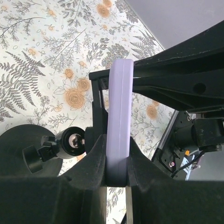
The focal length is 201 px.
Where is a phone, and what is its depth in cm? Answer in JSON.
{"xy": [119, 116], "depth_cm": 10.5}
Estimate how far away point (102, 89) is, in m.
0.180
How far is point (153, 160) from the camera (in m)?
0.498
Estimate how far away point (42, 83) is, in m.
0.386
